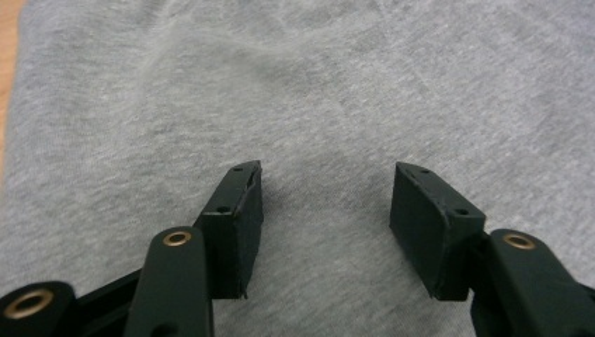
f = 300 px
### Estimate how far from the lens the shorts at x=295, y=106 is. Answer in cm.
13.5 centimetres

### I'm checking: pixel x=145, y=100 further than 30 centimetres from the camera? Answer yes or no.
no

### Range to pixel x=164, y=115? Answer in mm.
123 millimetres

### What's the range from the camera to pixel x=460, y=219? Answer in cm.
6.8 centimetres

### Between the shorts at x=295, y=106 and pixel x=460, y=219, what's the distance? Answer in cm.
8.6 centimetres

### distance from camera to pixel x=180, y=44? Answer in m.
0.157 metres

